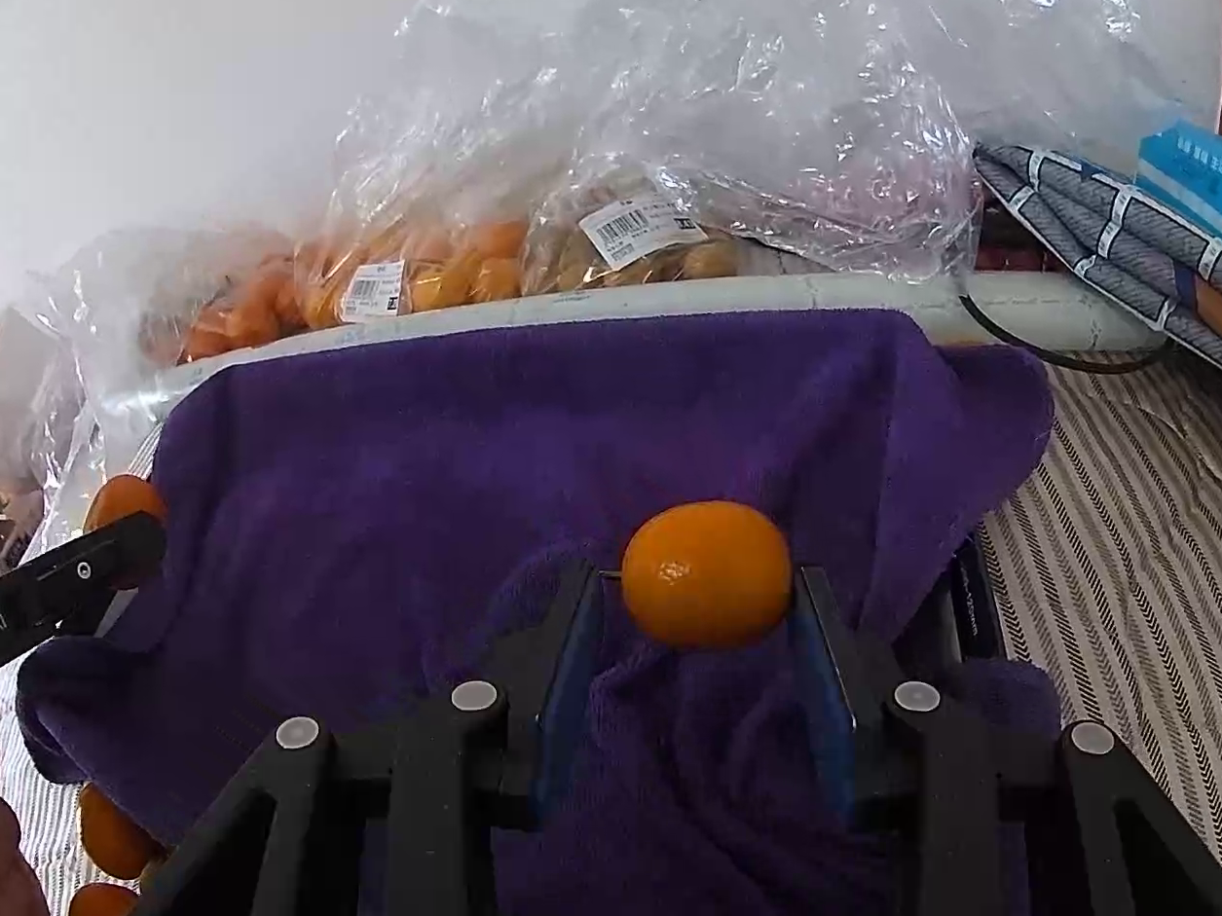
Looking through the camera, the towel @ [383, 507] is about 20.0 centimetres away.
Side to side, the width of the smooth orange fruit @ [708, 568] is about 3.1 centimetres.
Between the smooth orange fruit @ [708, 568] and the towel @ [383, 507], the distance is 15.3 centimetres.
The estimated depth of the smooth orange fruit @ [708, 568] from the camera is 10.2 centimetres.
